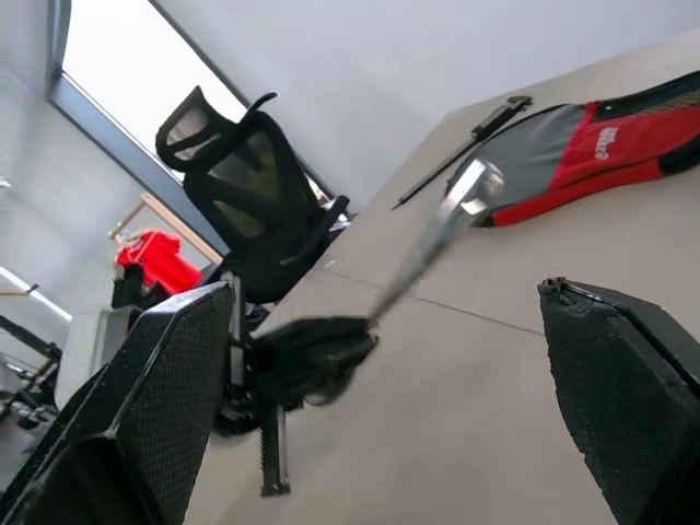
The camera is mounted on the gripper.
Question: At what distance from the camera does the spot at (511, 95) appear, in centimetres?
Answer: Close to 65.8 cm.

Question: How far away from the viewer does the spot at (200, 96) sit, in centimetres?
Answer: I'd say 107.1 cm.

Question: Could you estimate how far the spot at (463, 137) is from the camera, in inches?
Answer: It's about 26.4 in away.

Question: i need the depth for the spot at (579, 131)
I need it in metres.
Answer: Around 0.409 m.

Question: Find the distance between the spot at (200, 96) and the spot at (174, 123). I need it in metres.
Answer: About 0.117 m.

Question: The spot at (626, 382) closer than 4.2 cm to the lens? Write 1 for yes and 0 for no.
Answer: 0

